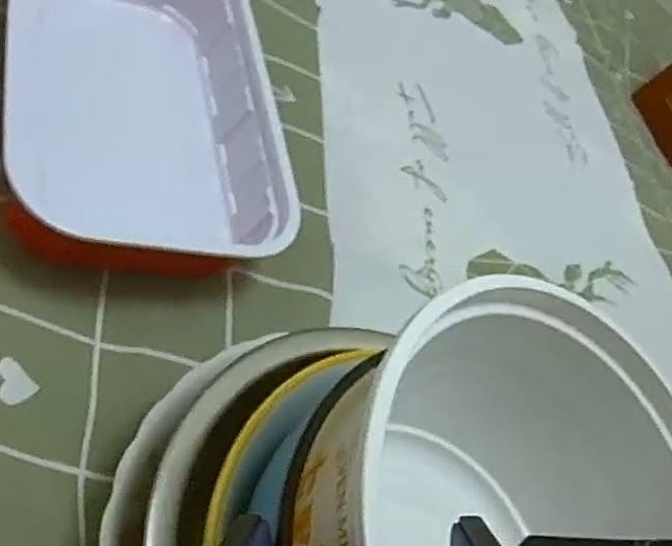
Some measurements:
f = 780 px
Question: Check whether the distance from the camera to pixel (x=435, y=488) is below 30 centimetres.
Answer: Yes.

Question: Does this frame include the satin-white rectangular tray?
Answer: Yes.

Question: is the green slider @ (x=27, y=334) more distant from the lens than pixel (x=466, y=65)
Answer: I don't see a green slider.

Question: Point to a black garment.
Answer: This photo doesn't show any black garment.

